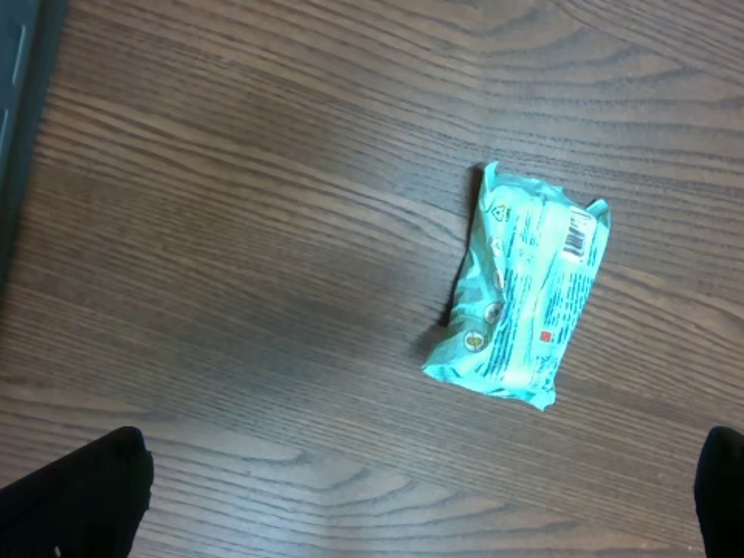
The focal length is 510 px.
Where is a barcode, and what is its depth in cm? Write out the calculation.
Pixel: (580, 219)
Edge pixels: (574, 258), (584, 212)
Size in the image = sqrt((584 - 574)^2 + (258 - 212)^2) = 47 px
Physical size ≈ 2.5 cm
Depth = focal length * physical size / size in the image = 510 * 2.5 / 47 = 27.1 cm
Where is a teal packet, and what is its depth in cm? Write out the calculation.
Pixel: (540, 234)
Edge pixels: (487, 393), (552, 186)
Size in the image = sqrt((552 - 487)^2 + (393 - 186)^2) = 217 px
Physical size ≈ 11.9 cm
Depth = focal length * physical size / size in the image = 510 * 11.9 / 217 = 28.0 cm
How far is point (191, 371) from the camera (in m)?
0.291
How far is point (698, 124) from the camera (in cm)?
29.3
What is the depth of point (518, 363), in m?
0.265
